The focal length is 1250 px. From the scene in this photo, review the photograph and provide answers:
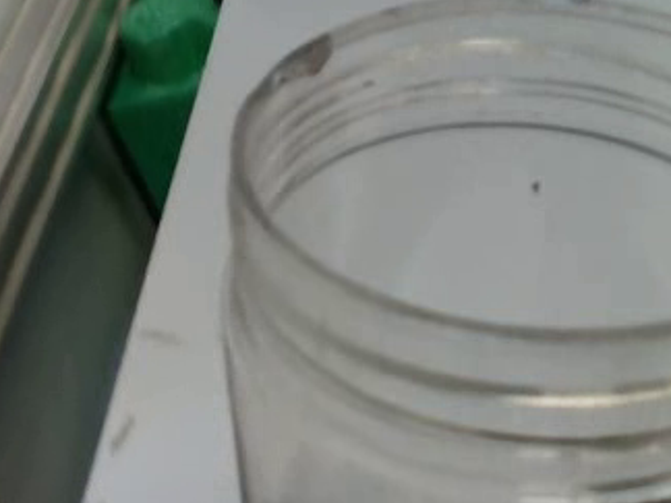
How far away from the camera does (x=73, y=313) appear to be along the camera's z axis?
0.916 meters

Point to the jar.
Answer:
(537,381)

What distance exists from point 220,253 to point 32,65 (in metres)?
0.299

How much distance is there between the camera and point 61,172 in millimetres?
783

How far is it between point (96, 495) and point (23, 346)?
365mm

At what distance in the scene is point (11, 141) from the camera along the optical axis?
2.430 ft

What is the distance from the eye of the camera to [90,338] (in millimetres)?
936

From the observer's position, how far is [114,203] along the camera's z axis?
3.364 ft

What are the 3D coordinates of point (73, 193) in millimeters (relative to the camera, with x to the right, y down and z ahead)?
(-200, -45, 949)

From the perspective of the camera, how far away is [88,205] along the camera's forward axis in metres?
0.974

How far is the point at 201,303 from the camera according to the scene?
0.550 m

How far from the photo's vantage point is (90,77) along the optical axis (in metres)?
0.856

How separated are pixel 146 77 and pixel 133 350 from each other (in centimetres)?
40.1

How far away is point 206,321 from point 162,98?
0.380 meters

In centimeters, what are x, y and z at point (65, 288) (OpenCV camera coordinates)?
(-19.8, 2.7, 90.9)
